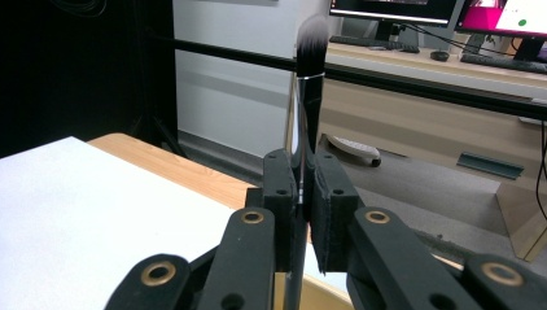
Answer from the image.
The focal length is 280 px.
in the picture how much farther away the spot at pixel (138, 23) is than the makeup brush @ (309, 52)
In cm, please. Digits only. -> 125.1
Which is closer to the camera if you compare the spot at pixel (147, 88) and the spot at pixel (176, 245)? -> spot at pixel (176, 245)
how far away is the spot at pixel (281, 236) from the camera in this shot
In cm, please. Digits only. -> 8.0
Quick one: the spot at pixel (86, 27) nearer the lens than the spot at pixel (205, 212)? -> no
If I'm looking through this camera, how far away is the spot at pixel (81, 61)? In cm, please. Digits only. -> 128.9
